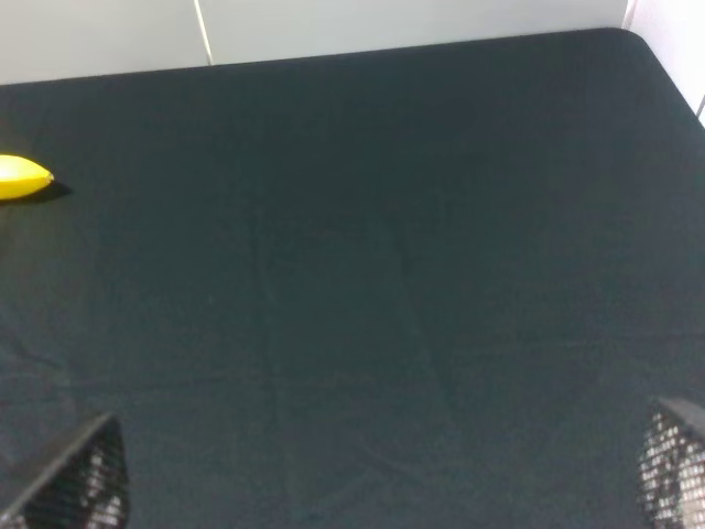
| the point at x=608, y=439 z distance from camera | 385 millimeters |
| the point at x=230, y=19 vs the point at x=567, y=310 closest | the point at x=567, y=310 |
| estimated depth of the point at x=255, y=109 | 615 millimeters |
